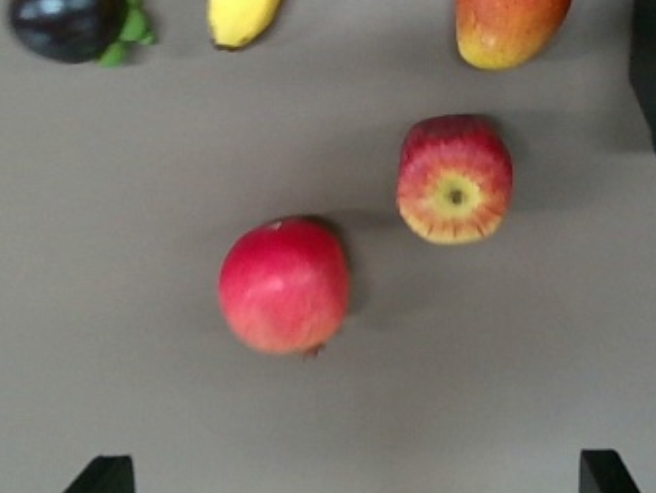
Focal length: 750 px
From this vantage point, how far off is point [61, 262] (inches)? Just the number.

20.5

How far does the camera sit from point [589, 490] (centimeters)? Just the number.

14.2

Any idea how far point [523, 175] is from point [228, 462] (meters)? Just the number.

0.311

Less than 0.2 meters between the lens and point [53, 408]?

no

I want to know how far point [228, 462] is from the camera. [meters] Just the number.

0.586

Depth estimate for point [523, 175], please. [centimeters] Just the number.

44.8

